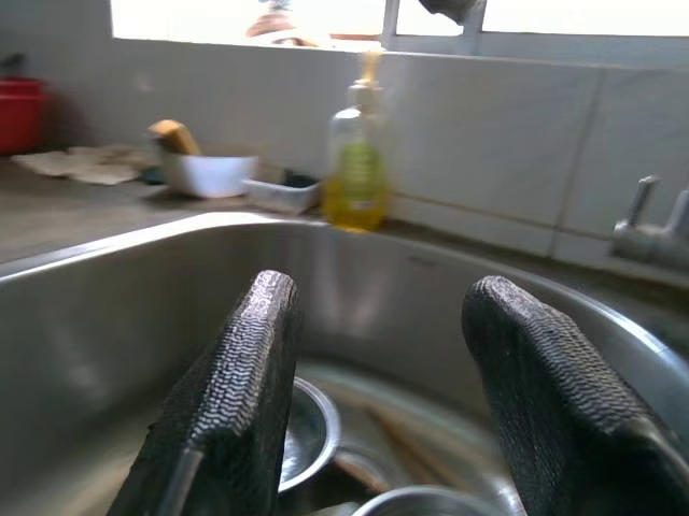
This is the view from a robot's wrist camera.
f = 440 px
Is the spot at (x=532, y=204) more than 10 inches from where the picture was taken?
Yes.
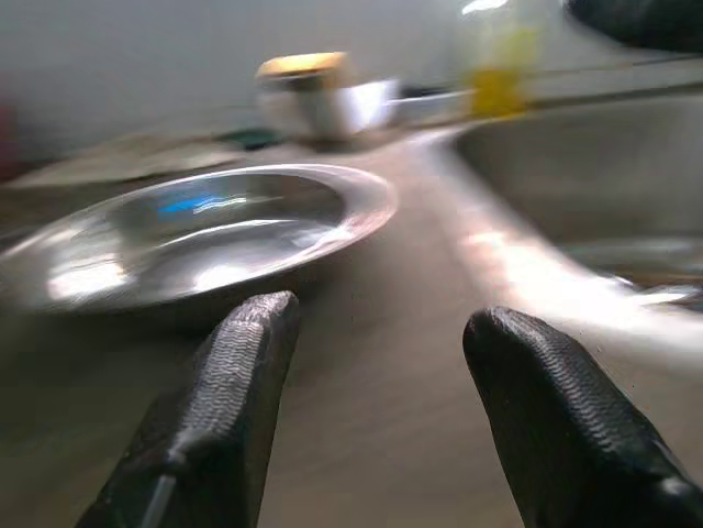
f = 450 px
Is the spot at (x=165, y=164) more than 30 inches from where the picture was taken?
No.
